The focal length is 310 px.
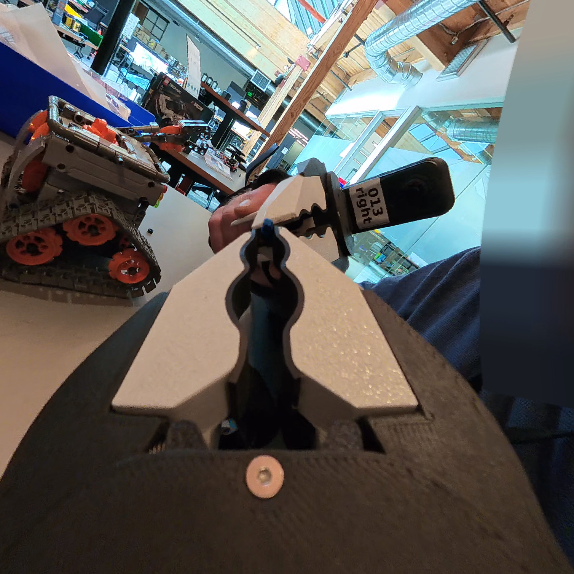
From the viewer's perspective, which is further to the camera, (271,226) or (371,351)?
(271,226)

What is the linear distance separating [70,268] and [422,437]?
0.966ft

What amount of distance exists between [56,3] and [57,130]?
128.65 inches

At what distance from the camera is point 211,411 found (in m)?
0.07

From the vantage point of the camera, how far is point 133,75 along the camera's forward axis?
13.303ft

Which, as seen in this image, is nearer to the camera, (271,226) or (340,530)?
(340,530)

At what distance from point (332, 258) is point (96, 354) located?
6.53 inches

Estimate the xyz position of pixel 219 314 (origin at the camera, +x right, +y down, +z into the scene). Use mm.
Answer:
(-19, 7, 86)

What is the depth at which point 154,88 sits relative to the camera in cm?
162.0

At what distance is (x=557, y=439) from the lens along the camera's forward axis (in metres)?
0.24

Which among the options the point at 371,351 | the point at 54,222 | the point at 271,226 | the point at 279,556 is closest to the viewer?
the point at 279,556

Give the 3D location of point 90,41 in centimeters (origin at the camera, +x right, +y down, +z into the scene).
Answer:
(-198.0, -248.2, 276.6)

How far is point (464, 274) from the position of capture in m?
0.37

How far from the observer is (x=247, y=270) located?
0.10 meters

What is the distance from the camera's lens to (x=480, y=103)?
2929 millimetres

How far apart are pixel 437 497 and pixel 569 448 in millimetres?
266

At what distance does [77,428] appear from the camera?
5.9 cm
